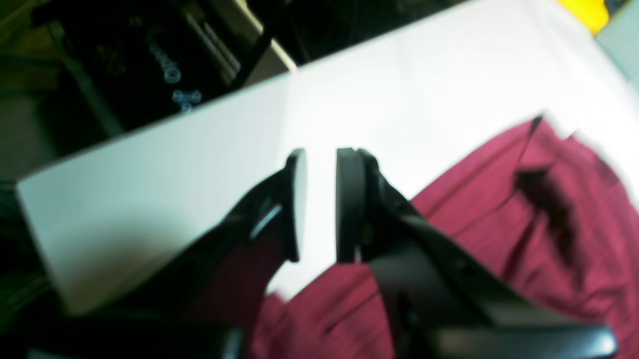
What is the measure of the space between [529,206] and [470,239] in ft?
0.305

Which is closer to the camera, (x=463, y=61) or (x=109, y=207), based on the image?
(x=109, y=207)

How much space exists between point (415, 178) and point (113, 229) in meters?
0.221

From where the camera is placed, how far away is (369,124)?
0.831ft

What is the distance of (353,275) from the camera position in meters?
0.183

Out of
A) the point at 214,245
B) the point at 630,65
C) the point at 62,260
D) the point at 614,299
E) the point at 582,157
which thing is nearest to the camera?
the point at 214,245

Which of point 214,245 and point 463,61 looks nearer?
point 214,245

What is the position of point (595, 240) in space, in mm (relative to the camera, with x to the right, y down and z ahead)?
(274, 59, 270)

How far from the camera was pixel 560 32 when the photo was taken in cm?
49.9

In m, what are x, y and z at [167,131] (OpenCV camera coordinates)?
(-0.112, -0.036, 0.193)

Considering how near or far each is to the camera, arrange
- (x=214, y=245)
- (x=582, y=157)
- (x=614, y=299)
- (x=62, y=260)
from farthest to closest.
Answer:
(x=582, y=157) > (x=614, y=299) > (x=62, y=260) > (x=214, y=245)

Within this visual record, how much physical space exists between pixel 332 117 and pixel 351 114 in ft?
0.064

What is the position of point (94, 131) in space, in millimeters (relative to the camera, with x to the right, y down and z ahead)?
(-565, -124, 657)

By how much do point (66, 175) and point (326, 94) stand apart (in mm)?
199

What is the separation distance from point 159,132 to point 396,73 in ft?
0.786

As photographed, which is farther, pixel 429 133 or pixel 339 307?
pixel 429 133

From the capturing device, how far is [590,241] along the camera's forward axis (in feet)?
0.873

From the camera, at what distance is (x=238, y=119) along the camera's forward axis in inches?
8.44

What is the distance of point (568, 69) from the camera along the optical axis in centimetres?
43.6

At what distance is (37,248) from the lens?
143 millimetres

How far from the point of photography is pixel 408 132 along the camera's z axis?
0.866 feet

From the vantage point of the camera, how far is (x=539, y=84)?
384 mm

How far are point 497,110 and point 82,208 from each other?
401mm
